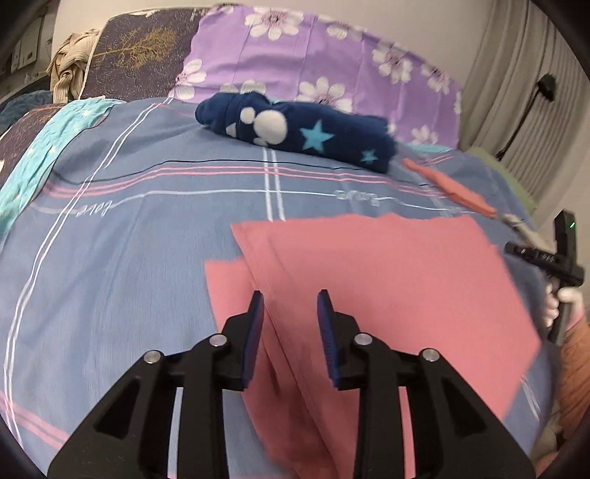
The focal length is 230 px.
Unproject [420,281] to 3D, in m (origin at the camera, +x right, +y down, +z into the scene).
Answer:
(0.133, 0.043, 0.206)

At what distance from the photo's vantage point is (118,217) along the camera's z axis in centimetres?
20.3

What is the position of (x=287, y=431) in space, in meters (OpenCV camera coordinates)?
(-0.003, 0.113, 0.098)

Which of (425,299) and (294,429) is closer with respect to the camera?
(294,429)

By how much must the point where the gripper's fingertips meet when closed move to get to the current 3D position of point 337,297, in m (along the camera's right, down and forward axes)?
(0.036, 0.011, 0.044)

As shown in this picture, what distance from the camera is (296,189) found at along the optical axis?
10.89 inches

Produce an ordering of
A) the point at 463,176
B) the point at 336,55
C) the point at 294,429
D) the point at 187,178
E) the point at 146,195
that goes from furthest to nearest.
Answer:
1. the point at 336,55
2. the point at 463,176
3. the point at 187,178
4. the point at 146,195
5. the point at 294,429

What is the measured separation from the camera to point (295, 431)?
98mm

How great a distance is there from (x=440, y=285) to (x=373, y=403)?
213 mm

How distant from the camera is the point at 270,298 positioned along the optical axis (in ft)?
0.522

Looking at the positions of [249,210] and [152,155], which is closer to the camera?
[249,210]

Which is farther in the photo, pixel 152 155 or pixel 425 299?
pixel 152 155

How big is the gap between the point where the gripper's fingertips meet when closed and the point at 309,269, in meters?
0.062

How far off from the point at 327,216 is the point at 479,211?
0.422 m

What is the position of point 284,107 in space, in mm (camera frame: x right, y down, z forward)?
(-13, -223, 337)

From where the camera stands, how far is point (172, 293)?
0.158 m

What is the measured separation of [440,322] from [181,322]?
227 mm

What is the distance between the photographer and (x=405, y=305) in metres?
0.181

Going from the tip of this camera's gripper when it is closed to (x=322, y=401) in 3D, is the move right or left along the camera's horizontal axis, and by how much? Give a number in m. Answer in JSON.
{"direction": "right", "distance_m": 0.019}

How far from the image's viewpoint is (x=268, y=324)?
0.143 meters

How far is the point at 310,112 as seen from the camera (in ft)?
1.091

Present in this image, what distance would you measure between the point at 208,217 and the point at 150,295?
100 mm

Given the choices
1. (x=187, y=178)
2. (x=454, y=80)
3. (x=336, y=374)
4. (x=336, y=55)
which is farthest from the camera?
(x=454, y=80)

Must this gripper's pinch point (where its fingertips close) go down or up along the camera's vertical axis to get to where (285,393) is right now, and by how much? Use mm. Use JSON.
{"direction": "down", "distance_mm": 58}

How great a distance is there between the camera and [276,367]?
0.406ft

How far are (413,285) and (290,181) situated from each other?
193 millimetres

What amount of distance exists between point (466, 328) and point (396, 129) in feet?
3.252
